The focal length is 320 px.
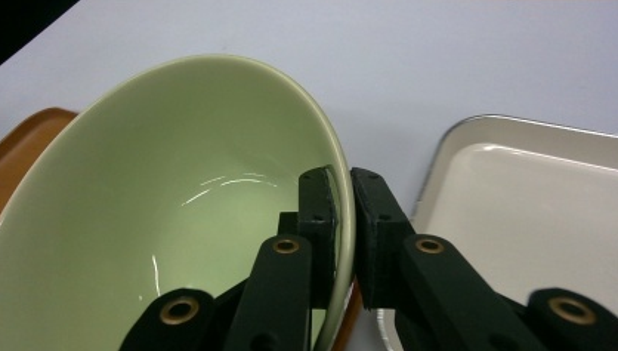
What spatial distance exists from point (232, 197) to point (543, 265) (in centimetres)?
15.1

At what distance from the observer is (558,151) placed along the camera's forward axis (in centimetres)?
18.0

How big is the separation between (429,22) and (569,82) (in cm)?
11.7

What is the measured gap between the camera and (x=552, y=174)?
0.18m

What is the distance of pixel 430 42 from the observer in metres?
0.26

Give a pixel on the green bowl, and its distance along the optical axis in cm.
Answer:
(175, 212), 12.6 cm

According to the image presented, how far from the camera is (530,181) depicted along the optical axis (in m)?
0.18

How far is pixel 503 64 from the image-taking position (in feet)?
0.75

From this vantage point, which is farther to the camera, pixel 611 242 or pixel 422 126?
pixel 422 126

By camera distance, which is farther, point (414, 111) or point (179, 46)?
point (179, 46)

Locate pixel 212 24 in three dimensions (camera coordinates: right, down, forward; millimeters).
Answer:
(-110, -172, 364)

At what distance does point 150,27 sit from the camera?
1.308ft

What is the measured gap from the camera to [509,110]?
0.21 m

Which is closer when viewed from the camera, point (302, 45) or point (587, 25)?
point (587, 25)

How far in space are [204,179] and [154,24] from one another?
0.37m

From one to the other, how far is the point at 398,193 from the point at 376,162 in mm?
27

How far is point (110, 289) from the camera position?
4.32 inches

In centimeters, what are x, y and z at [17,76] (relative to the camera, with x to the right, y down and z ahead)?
(-38.0, -12.9, 41.4)
